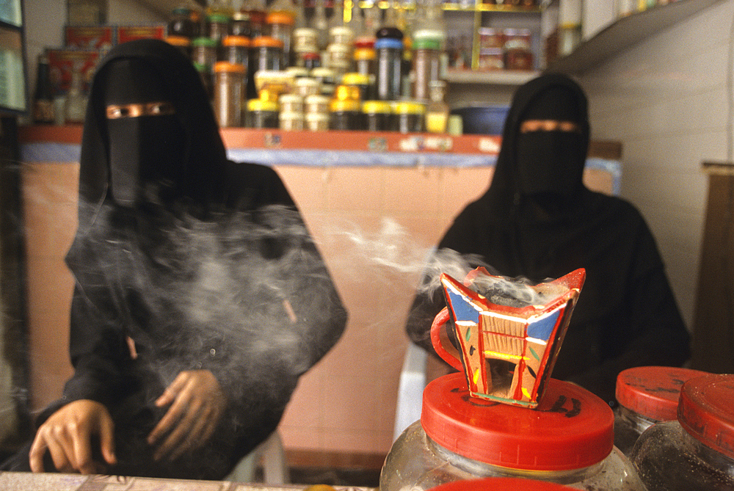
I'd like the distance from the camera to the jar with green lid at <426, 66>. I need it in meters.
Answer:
That's 1.552 meters.
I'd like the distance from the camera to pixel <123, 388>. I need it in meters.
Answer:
That's 0.788 meters.
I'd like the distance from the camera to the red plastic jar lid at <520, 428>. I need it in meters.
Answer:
That's 0.377 meters.
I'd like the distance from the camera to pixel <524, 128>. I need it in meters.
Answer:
That's 1.051 meters.
